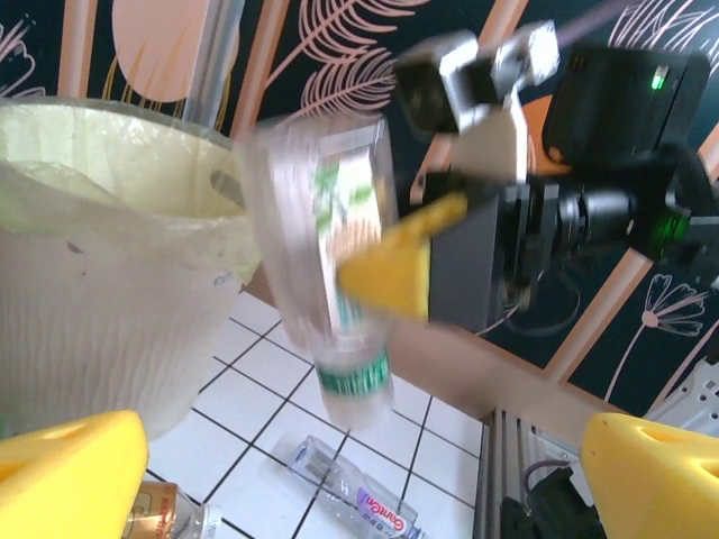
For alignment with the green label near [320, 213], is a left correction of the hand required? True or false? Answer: true
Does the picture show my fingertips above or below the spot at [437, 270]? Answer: Below.
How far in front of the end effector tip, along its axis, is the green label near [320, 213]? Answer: About 10.2 cm.
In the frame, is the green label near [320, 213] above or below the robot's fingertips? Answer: Above.
